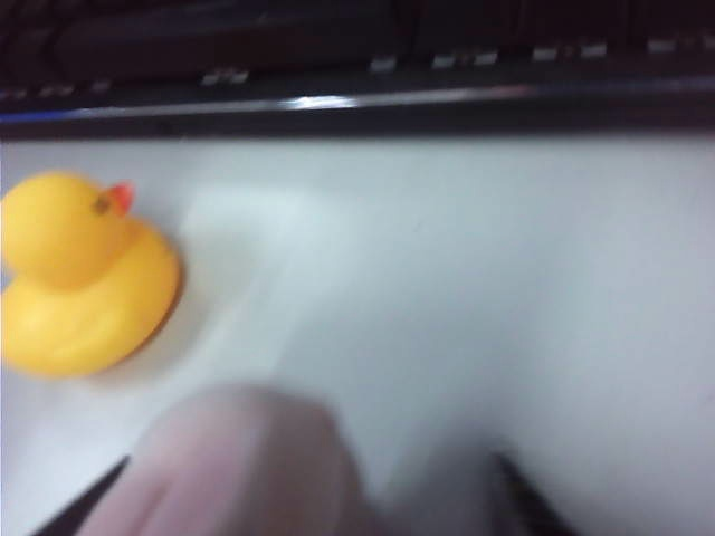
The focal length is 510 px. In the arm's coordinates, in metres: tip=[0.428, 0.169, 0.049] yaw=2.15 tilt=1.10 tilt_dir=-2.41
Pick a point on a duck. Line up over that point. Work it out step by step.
Duck: at (78, 280)
Where the gripper would land: (344, 477)
Gap right in the picture ≈ -0.063 m
Gap up in the picture ≈ 0.044 m
Picture right, in the arm's axes = (cos(yaw), sin(yaw)) = (cos(2.15), sin(2.15)) = (-0.547, 0.837)
Picture up, in the arm's axes = (-sin(yaw), cos(yaw)) = (-0.837, -0.547)
Move = gap right * picture right + gap up * picture up = -0.063 * (-0.547, 0.837) + 0.044 * (-0.837, -0.547) = (-0.002, -0.077) m
Goal = tip + move = (0.428, 0.169) + (-0.002, -0.077) = (0.426, 0.092) m
Distance to move = sqrt((-0.002)^2 + (-0.077)^2) = 0.077 m
Lined up already (within 0.02 m)? 0.077 >= 0.02, so no
